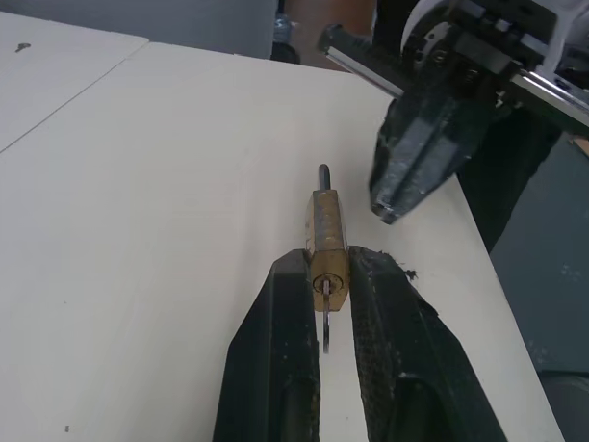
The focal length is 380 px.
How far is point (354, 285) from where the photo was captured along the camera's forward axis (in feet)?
0.298

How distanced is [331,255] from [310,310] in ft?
0.073

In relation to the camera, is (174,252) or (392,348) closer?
(392,348)

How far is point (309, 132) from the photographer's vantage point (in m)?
0.381

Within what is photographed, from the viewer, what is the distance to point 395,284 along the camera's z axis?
3.01 inches

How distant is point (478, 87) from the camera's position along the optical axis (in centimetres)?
13.7

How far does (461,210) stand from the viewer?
1.057 feet

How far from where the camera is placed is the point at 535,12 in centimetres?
13.2

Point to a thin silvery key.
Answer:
(326, 327)

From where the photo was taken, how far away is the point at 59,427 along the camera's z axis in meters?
0.159

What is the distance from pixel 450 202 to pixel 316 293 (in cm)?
26.6

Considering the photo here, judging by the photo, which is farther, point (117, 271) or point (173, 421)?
point (117, 271)

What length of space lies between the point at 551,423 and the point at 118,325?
0.231 metres

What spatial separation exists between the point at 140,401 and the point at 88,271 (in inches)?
3.44

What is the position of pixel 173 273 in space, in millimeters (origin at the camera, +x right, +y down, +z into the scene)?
(-72, 32, 226)

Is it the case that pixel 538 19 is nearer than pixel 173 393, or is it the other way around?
pixel 538 19

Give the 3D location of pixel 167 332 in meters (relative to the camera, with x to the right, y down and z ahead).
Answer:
(-0.066, 0.059, 0.198)

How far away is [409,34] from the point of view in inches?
6.43
